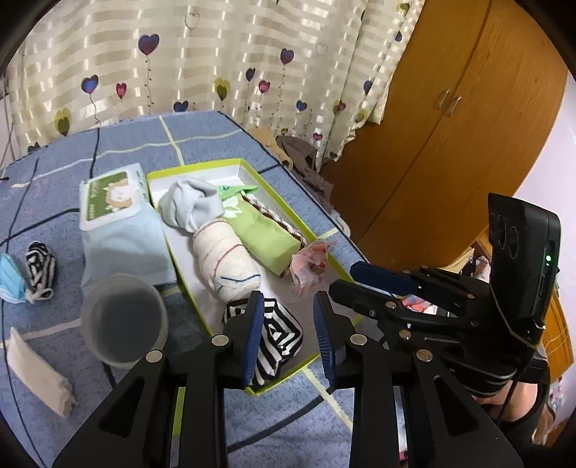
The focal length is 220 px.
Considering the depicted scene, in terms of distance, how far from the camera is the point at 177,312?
18.4cm

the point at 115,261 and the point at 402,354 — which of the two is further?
the point at 115,261

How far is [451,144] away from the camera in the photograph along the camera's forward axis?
0.611 meters

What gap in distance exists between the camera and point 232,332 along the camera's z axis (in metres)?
0.087

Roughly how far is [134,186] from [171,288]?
110mm

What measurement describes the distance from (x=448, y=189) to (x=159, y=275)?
3.066 ft

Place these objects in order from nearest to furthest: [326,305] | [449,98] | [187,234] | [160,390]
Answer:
1. [160,390]
2. [326,305]
3. [187,234]
4. [449,98]

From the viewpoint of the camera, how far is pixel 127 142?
1.076ft

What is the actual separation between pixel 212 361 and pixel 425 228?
971 millimetres

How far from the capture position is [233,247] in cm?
19.7

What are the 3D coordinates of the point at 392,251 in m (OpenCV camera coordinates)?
(0.508, 0.048, 0.975)

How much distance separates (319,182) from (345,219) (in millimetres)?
408

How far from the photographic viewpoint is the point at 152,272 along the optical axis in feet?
0.540

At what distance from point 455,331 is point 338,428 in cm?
14.6

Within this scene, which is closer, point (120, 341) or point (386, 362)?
point (386, 362)

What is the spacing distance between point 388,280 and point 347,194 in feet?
3.177

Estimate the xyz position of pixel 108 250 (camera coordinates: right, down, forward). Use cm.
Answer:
(-14.6, 0.7, 13.9)

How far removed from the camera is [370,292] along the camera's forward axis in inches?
5.44

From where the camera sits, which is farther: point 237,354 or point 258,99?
point 258,99

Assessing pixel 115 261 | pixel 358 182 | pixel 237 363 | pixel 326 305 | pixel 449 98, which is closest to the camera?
pixel 237 363

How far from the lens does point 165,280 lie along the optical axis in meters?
0.170

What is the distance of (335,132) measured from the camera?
87.2cm

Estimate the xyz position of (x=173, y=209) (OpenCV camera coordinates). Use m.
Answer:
(-0.118, -0.033, 0.208)
